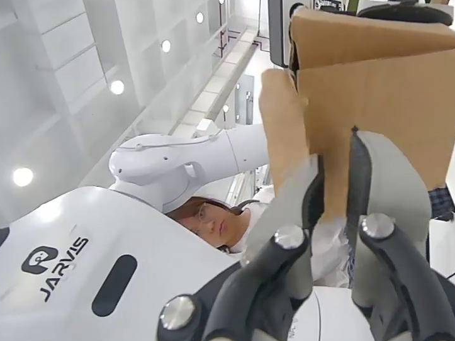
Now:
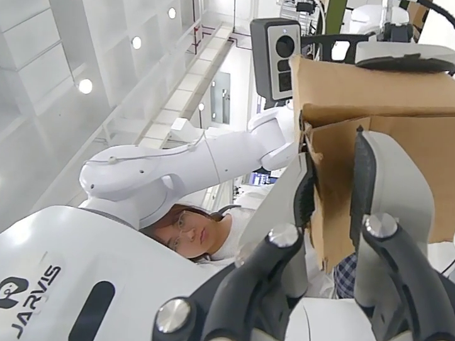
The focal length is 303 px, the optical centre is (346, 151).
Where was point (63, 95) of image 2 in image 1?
[97, 96]
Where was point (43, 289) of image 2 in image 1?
[71, 258]
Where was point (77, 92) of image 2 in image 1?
[109, 92]
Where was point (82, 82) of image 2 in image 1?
[114, 83]
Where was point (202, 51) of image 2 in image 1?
[227, 54]
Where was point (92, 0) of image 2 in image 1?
[125, 4]
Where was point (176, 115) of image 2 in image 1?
[202, 116]
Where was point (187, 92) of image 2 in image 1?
[212, 94]
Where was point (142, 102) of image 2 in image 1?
[170, 103]
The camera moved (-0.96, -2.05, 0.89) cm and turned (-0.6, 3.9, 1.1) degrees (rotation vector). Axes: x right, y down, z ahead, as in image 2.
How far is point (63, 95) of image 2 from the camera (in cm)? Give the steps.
Match in image 1: (97, 96)
Lens distortion: too large to triangulate
Estimated depth: about 359.2 cm
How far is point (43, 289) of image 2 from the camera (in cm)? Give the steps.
Match in image 1: (71, 258)
Lens distortion: too large to triangulate
Estimated depth: about 27.0 cm
